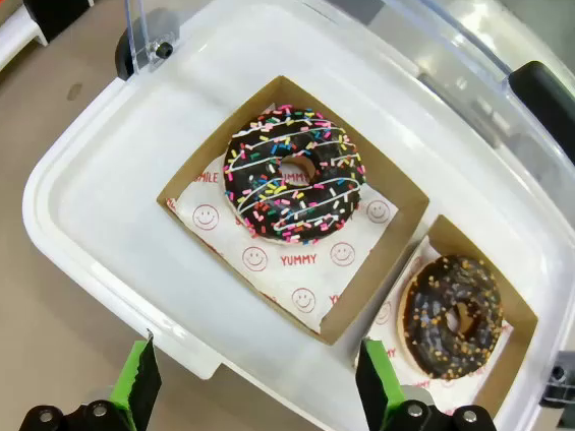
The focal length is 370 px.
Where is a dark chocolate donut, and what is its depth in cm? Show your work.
Location: (282, 210)
Opposite edges: (263, 114), (324, 236)
Size in pixels = √((324 - 263)² + (236 - 114)²) = 136 px
True size ≈ 8.8 cm
Distance = focal length · true size / size in pixels = 370 · 8.8 / 136 = 23.9 cm
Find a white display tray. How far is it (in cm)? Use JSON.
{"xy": [94, 218], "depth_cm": 23.3}
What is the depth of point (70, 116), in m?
0.255
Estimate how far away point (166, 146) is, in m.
0.248
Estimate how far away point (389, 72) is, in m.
0.289
